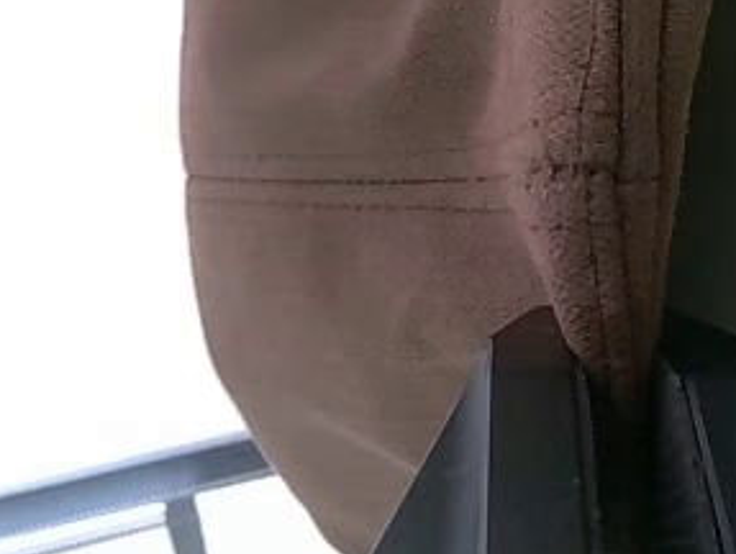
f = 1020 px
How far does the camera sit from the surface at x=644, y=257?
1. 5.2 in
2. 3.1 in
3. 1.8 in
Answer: 2
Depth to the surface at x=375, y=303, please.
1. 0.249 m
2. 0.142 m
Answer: 2
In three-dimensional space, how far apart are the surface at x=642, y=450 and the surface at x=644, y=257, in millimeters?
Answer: 16 mm
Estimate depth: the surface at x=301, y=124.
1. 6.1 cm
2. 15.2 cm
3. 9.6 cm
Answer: 2
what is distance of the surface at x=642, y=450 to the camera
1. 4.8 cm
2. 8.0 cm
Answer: 2
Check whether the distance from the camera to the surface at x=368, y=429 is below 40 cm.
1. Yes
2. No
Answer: 1
